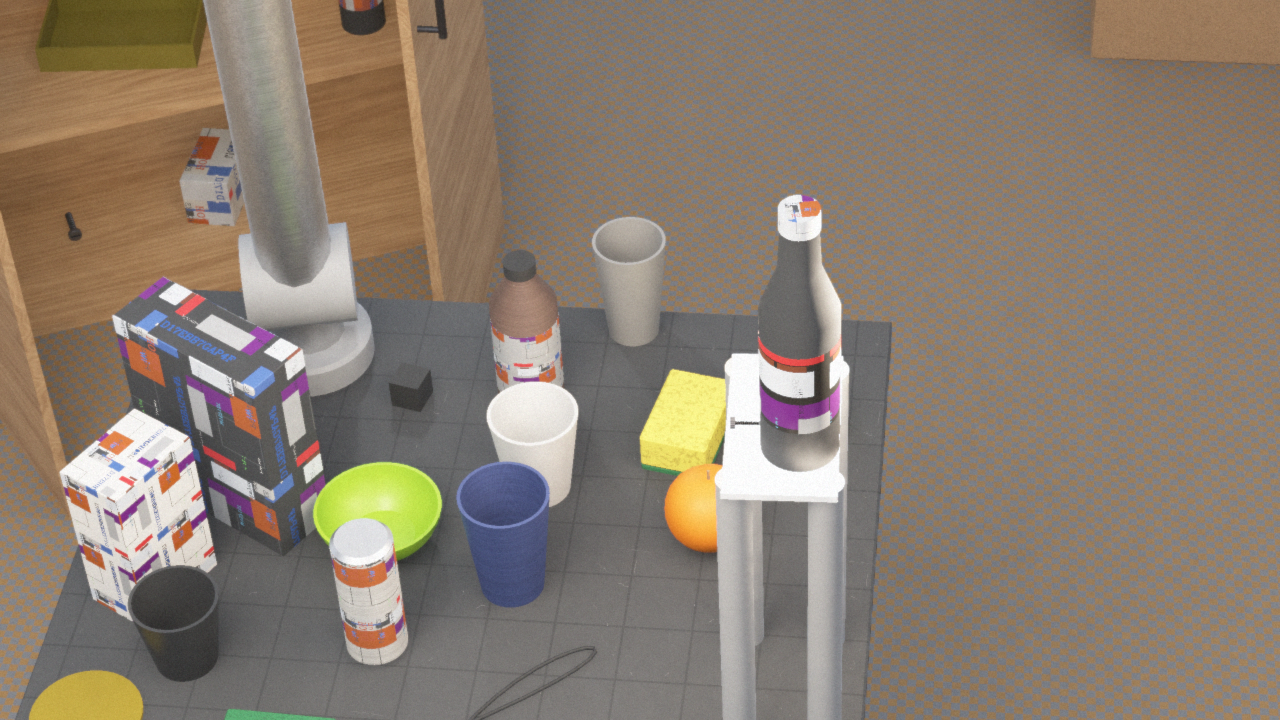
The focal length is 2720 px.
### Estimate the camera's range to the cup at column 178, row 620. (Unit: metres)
Approx. 2.35 m

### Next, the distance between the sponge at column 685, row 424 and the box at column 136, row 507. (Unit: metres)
Approx. 0.50 m

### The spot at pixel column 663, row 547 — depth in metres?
Approx. 2.41 m

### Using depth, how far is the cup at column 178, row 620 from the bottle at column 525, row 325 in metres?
Approx. 0.41 m

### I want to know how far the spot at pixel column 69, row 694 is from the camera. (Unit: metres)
Approx. 2.31 m

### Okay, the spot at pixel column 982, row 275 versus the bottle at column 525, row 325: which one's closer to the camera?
The bottle at column 525, row 325

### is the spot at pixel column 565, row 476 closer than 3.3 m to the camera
Yes

